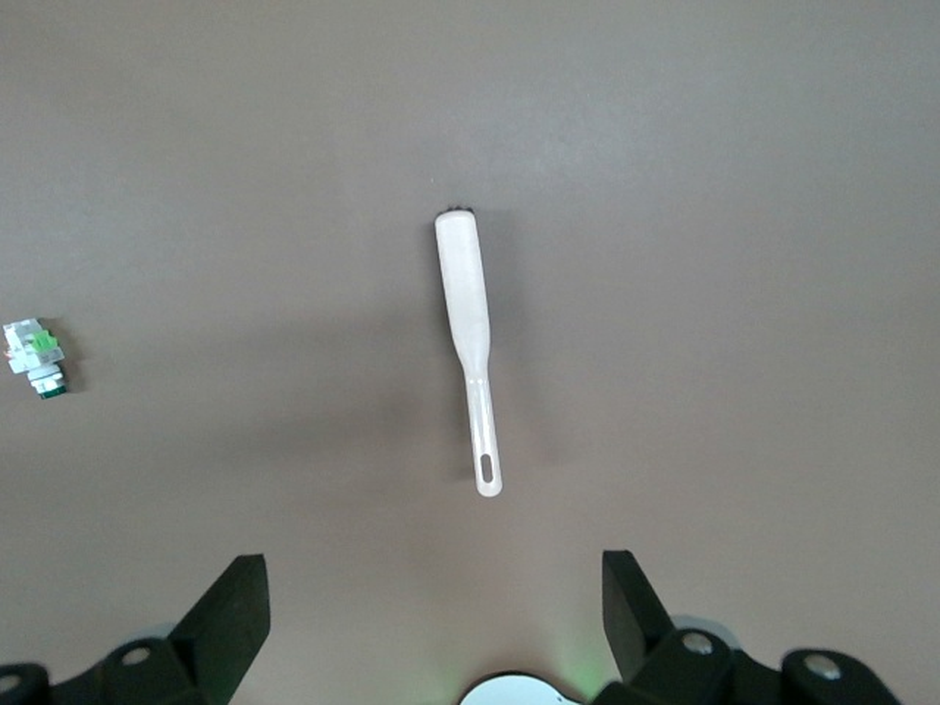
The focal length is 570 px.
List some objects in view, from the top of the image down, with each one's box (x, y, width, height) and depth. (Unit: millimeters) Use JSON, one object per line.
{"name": "white plastic spatula", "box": [435, 210, 67, 286], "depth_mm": 552}
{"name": "small white green toy", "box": [3, 319, 65, 79], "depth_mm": 599}

